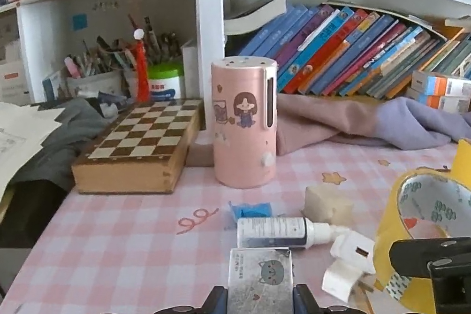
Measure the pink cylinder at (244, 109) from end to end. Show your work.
Actual size ≈ 17.2 cm
Opposite edges: (244, 57), (244, 188)
Size in the image = 188 - 57 = 131 px
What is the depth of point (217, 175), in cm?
47.8
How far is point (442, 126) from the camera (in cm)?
61.9
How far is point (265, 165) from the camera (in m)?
0.463
